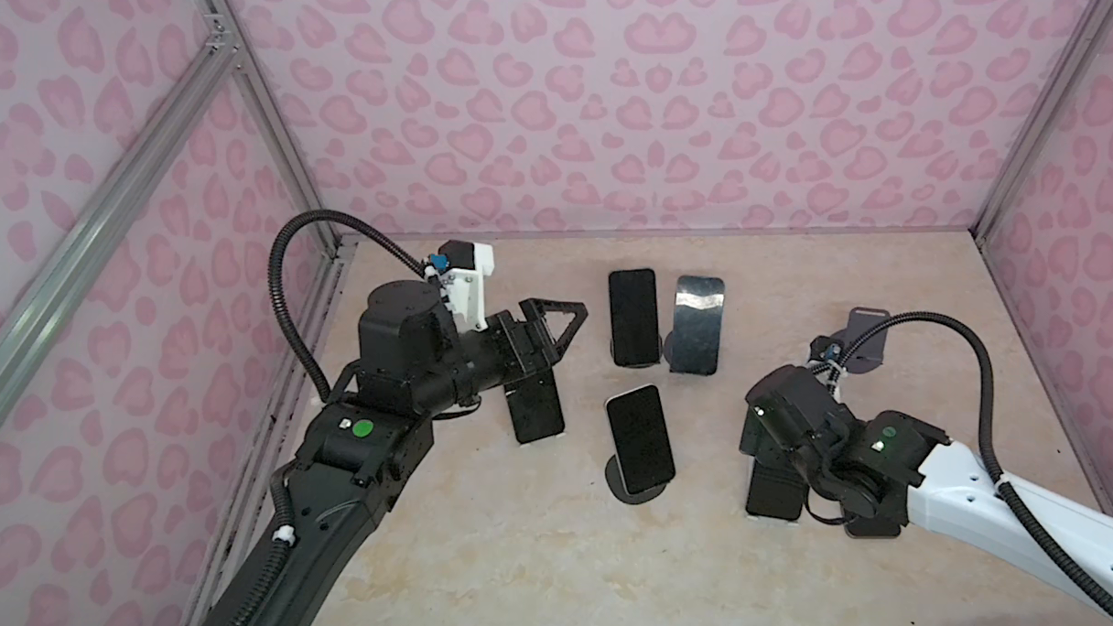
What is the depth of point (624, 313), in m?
1.00
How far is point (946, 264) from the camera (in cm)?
119.9
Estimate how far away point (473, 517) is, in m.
0.91
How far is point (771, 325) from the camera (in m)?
1.11
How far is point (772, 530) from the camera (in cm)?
89.2
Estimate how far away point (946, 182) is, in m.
1.19
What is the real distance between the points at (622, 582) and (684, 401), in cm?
27.9
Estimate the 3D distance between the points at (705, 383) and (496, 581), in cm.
40.1
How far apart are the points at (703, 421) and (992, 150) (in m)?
0.67
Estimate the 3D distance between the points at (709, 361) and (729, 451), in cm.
13.5
